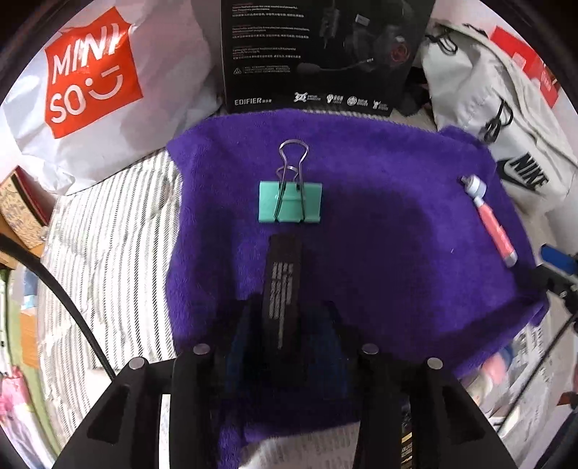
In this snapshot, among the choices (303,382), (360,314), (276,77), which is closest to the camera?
(303,382)

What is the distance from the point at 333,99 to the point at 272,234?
187 mm

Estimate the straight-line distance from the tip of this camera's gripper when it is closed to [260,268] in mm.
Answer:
29

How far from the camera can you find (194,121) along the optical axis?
186 mm

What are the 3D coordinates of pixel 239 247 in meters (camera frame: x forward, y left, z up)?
(0.140, 0.030, 0.002)

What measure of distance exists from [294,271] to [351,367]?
0.066 metres

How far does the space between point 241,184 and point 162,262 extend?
0.263 feet

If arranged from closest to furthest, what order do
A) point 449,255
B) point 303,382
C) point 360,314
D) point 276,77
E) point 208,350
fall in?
point 208,350 → point 303,382 → point 360,314 → point 449,255 → point 276,77

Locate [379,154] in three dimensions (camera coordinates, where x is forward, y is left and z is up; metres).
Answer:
(0.183, -0.089, 0.091)

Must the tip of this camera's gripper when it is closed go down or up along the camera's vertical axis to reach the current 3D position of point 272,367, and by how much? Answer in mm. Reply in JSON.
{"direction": "down", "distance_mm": 26}

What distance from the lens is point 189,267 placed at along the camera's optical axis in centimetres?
10.4

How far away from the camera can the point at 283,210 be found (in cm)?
14.5

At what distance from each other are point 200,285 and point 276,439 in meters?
0.105

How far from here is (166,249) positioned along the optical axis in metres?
0.144

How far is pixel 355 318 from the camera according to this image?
5.07 inches

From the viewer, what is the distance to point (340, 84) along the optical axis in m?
0.189

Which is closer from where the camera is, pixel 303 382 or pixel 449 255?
pixel 303 382

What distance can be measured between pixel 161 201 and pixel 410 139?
0.239 m

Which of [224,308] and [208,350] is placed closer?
[208,350]

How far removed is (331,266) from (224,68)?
20.5cm

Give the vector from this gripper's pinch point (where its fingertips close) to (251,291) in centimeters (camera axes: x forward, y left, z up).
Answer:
(0.1, 2.0, 1.0)

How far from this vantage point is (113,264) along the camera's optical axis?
13.5 cm

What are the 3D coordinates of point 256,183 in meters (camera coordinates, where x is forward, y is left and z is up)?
(0.161, 0.022, 0.051)

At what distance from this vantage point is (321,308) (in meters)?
0.111

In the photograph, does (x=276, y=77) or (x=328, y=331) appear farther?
(x=276, y=77)

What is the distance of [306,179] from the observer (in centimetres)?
16.8

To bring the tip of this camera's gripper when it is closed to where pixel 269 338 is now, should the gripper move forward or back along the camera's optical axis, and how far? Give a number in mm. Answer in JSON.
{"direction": "back", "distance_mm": 20}
